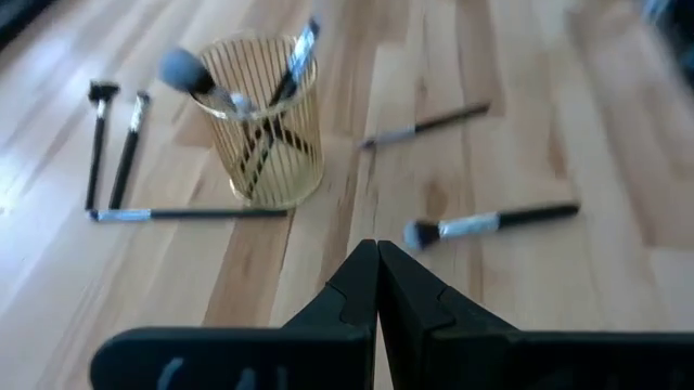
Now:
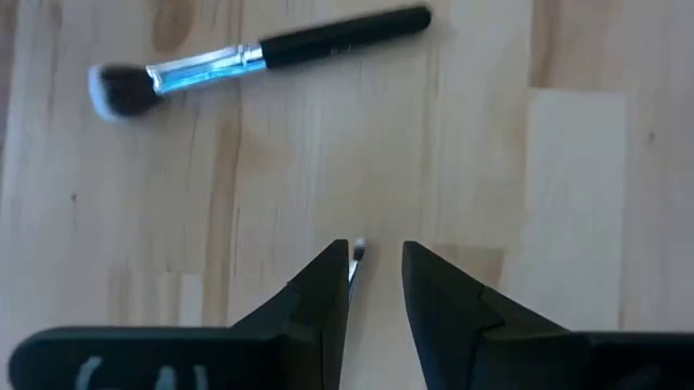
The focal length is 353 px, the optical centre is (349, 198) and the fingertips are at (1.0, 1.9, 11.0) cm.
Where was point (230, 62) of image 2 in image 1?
[478, 223]
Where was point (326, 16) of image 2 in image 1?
[520, 205]
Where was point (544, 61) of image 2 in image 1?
[648, 232]
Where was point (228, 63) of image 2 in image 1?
[476, 224]
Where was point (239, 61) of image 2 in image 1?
[482, 223]
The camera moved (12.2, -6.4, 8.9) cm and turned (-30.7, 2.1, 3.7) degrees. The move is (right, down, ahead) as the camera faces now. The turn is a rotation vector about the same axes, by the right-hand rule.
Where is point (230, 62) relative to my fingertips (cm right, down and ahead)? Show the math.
In image 1: (478, 223)
Lens distortion: small
With the camera's turn undone = (478, 223) rotated by (30.7, -2.1, -3.7) degrees = (473, 12)
Disparity in x = 473 - 230 = 243 px
Pixels from centre = 473 - 349 = 124 px
Depth = (focal length × move right - pixels from centre × move ahead) / disparity = (353 × 12.2 - 124 × 8.9) / 243 = (4306.6 - 1103.6) / 243 = 3203 / 243 = 13.2 cm
Right of the camera = (x - centre x) × depth / focal length = (230 - 349) × 13.2 / 353 = -4.4 cm
Down from the camera = (y - centre y) × depth / focal length = (62 - 198) × 13.2 / 353 = -5.1 cm
From the fingertips = (right, down, depth) - fingertips = (-4.4, -5.1, 13.2) - (1.0, 1.9, 11.0) = (-5.4, -7.0, 2.2) cm
Between the fingers? no
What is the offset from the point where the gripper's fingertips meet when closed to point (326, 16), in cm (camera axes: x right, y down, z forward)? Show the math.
In image 1: (520, 205)
Lens distortion: small
With the camera's turn undone = (520, 205) rotated by (30.7, -2.1, -3.7) degrees = (523, -14)
Disparity in x = 523 - 326 = 197 px
Pixels from centre = 523 - 349 = 174 px
Depth = (focal length × move right - pixels from centre × move ahead) / disparity = (353 × 12.2 - 174 × 8.9) / 197 = (4306.6 - 1548.6) / 197 = 2758 / 197 = 14.0 cm
Right of the camera = (x - centre x) × depth / focal length = (326 - 349) × 14.0 / 353 = -0.9 cm
Down from the camera = (y - centre y) × depth / focal length = (16 - 198) × 14.0 / 353 = -7.2 cm
From the fingertips = (right, down, depth) - fingertips = (-0.9, -7.2, 14.0) - (1.0, 1.9, 11.0) = (-1.9, -9.1, 3.0) cm
Between the fingers? no
